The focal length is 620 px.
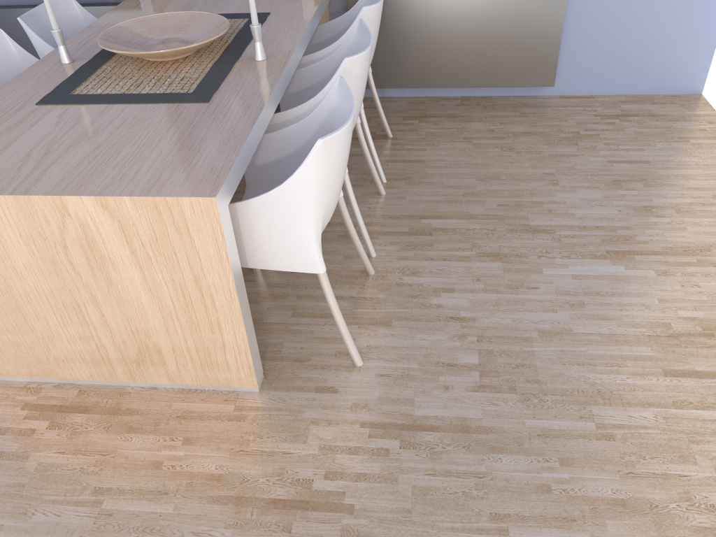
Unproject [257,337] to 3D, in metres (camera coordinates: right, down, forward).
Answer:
(-0.35, 0.24, 2.16)

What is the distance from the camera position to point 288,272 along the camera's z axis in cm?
244

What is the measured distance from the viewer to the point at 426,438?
1.79 meters

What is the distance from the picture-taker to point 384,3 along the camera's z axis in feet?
11.0

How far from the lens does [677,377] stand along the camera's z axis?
1921 mm

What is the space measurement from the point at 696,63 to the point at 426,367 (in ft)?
8.69

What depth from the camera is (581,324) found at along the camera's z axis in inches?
83.8

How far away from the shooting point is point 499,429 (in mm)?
1803

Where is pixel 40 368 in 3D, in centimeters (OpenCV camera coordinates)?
(-103, 32, 200)

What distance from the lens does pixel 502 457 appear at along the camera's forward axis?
5.67 feet

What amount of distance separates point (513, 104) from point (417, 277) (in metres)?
1.69

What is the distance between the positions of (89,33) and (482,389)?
220 cm

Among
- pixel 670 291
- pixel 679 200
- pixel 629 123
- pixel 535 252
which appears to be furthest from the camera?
pixel 629 123

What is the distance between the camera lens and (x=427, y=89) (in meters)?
3.71

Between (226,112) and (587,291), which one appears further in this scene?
(587,291)

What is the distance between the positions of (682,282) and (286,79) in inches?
63.9

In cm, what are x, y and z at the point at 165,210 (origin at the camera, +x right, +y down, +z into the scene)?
(-48, -15, 156)

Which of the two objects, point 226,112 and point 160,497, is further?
point 226,112

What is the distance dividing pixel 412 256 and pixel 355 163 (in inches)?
32.6

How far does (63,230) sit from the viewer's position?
1.63 meters

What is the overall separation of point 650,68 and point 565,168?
1063 mm

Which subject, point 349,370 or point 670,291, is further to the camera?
point 670,291

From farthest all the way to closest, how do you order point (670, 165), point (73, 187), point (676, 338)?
point (670, 165) → point (676, 338) → point (73, 187)
